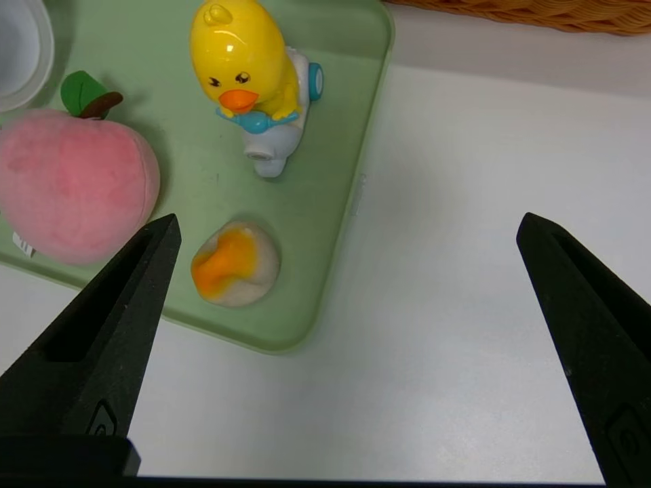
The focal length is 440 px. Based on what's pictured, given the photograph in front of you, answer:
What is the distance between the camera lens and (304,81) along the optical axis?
0.302 metres

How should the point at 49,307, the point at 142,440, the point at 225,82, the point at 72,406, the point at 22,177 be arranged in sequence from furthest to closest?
the point at 49,307 → the point at 142,440 → the point at 22,177 → the point at 225,82 → the point at 72,406

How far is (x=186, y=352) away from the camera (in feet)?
1.086

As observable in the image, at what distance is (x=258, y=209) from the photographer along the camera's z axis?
1.091 feet

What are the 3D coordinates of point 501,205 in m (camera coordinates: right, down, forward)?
(0.119, -0.026, 0.302)

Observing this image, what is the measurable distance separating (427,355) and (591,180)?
158 mm

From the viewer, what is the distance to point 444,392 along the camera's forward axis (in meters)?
0.293

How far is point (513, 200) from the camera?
0.301m

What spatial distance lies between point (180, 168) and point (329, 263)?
145mm

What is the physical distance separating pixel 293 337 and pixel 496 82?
231 millimetres

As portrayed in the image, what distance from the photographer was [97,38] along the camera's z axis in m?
0.382

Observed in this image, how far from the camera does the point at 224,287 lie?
0.291 meters

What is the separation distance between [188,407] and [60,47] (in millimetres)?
338

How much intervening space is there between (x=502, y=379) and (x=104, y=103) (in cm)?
33.1

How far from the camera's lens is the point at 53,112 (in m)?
0.293

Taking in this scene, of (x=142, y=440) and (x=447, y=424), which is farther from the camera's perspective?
(x=142, y=440)

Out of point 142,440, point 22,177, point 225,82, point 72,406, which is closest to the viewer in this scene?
point 72,406

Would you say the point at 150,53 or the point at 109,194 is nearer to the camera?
the point at 109,194

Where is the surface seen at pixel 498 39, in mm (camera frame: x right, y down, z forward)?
(123, -146, 317)

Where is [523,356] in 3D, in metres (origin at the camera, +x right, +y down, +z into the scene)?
(0.127, 0.073, 0.287)

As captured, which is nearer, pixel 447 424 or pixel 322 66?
pixel 447 424

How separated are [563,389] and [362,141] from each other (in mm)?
212

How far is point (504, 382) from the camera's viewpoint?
28.7 centimetres
